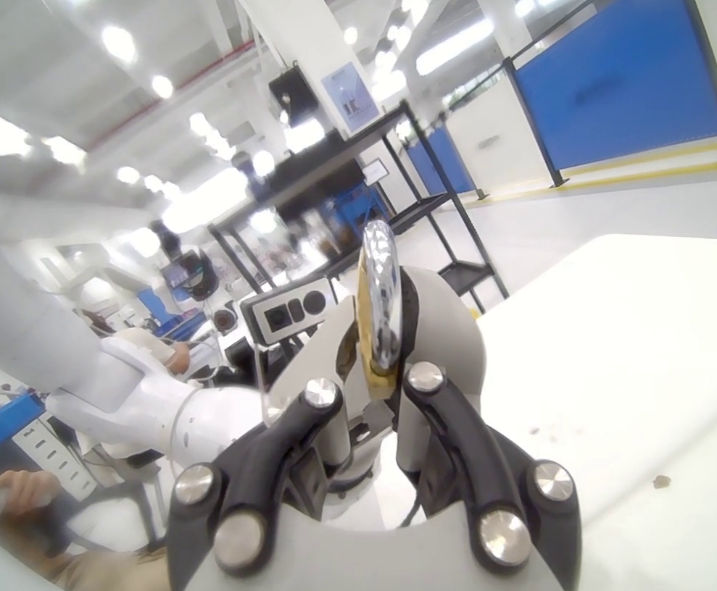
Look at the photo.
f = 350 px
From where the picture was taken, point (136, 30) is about 432.5 cm away.
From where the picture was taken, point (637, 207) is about 178.6 cm away.
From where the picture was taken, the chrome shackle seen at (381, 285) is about 9.0 cm away.
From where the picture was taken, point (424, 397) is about 8.0 cm away.
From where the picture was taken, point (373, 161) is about 443.4 cm away.
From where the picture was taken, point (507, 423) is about 39.9 cm away.
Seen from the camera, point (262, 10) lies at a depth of 360.8 cm.
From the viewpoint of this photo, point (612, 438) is 30.6 cm away.
